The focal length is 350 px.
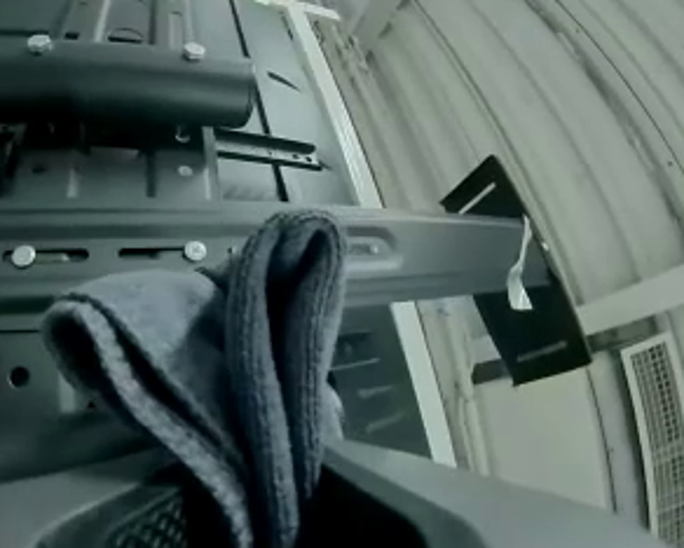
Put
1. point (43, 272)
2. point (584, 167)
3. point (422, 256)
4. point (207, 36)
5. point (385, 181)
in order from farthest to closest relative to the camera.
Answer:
point (385, 181) → point (584, 167) → point (207, 36) → point (422, 256) → point (43, 272)

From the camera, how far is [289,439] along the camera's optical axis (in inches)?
3.20

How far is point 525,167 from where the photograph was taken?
1490 millimetres

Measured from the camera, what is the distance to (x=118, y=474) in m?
0.065

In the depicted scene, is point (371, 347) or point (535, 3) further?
point (535, 3)

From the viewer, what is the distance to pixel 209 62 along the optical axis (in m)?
0.187

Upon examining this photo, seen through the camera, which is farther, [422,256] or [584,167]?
[584,167]

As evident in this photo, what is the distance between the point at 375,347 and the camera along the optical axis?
371mm

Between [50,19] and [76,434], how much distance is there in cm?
48.9

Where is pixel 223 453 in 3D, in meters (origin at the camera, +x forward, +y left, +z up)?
(0.074, 0.026, -0.042)

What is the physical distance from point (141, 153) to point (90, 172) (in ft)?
0.117

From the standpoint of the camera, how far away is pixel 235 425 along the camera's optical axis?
0.258 ft

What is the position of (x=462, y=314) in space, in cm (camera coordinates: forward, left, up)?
(162.5, -55.1, -18.5)

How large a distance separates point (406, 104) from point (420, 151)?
1.090 ft

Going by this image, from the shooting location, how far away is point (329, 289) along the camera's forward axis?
0.289 ft

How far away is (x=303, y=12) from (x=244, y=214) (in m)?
1.021

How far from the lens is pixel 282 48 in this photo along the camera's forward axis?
0.531 meters

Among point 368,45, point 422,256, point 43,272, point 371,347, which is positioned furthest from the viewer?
point 368,45

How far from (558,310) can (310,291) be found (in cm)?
36.5

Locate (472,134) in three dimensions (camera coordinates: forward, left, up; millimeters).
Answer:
(1706, -661, 681)

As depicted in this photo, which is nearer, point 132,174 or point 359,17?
point 132,174

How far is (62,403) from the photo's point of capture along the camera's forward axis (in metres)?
0.122

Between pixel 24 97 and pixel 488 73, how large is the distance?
1918mm
